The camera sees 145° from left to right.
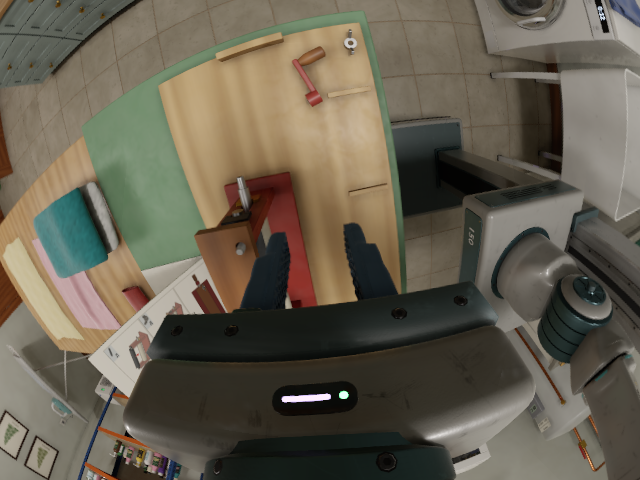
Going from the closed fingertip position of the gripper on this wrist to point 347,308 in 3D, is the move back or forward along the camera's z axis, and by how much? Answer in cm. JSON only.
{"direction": "back", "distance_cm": 9.0}

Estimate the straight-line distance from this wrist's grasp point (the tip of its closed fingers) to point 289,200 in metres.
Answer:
0.243

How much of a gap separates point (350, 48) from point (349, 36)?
0.065ft

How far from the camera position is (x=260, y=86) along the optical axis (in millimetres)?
321

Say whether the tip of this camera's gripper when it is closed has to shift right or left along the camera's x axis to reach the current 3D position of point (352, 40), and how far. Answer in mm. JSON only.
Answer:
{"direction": "right", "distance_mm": 49}

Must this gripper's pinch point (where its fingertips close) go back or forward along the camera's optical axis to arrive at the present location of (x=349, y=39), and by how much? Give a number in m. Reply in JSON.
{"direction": "forward", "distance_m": 0.118}

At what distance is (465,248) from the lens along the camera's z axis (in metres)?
0.425

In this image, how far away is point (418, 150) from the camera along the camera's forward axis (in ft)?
3.142

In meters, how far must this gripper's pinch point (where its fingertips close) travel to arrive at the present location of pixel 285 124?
0.261

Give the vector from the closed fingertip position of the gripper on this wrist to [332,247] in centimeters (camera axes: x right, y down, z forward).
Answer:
(2.5, 1.3, 29.0)

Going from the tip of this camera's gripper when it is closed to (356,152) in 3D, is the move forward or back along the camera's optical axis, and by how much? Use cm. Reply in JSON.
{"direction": "forward", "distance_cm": 21.2}

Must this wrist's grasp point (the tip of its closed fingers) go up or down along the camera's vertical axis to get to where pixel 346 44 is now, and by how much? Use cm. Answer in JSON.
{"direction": "up", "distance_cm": 28.2}

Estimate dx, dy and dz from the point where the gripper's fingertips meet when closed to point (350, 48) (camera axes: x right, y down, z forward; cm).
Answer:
(4.6, -27.5, 12.3)

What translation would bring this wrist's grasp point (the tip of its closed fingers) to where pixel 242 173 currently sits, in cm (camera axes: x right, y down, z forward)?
(-12.2, -10.8, 21.9)

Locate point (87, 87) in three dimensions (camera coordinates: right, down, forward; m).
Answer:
(-1.427, -0.936, 0.863)

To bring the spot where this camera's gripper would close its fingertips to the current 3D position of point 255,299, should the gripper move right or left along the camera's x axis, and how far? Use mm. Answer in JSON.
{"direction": "left", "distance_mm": 25}

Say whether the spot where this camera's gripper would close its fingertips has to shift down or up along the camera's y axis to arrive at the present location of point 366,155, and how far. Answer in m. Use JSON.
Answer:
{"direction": "up", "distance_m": 0.134}

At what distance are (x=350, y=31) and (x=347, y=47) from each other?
0.085 feet

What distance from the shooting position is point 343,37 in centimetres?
28.9

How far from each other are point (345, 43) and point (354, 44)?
0.013m
